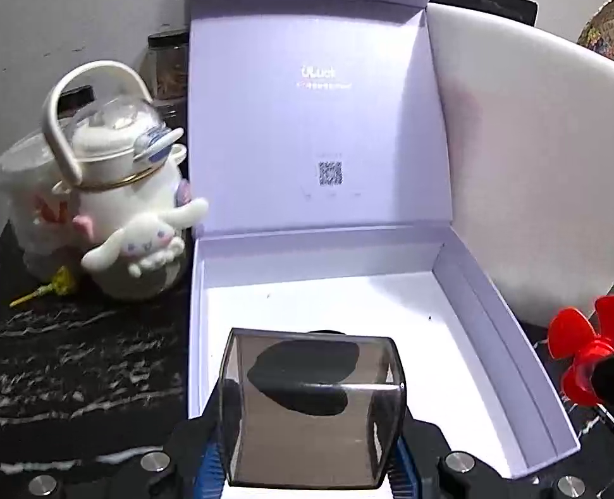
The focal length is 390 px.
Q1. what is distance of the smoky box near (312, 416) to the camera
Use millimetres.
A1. 81 millimetres

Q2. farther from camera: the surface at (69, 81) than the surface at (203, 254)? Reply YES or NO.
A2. NO

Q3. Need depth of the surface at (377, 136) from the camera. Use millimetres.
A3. 318 millimetres

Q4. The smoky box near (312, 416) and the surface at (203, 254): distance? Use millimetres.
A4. 242 millimetres

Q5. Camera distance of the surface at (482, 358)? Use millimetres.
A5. 283 millimetres

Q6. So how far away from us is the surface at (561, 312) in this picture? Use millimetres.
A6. 142 millimetres

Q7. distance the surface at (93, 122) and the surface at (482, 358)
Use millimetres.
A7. 347 millimetres

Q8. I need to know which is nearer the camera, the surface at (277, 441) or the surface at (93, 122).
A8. the surface at (277, 441)

